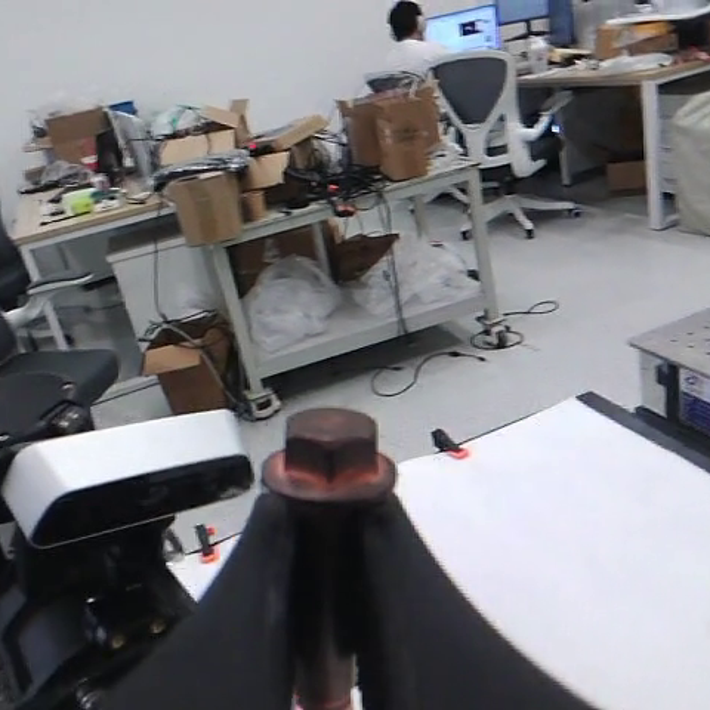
the box at <204, 198> to the white cloth at <411, 55> straight line: 1.97 m
width of the box at <204, 198> in scene: 0.19 m
nearest to cam (the white cloth at <411, 55>|the box at <204, 198>): the box
